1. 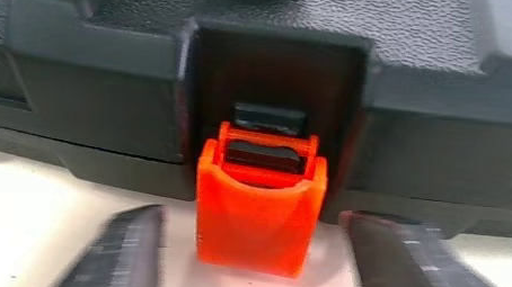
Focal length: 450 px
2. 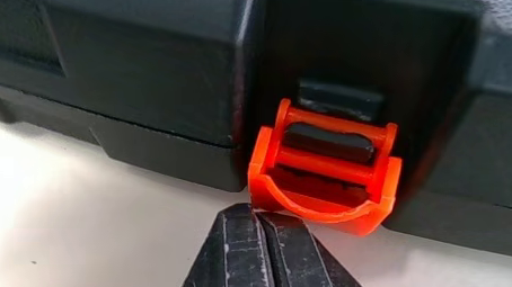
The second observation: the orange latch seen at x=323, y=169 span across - 1.1 in
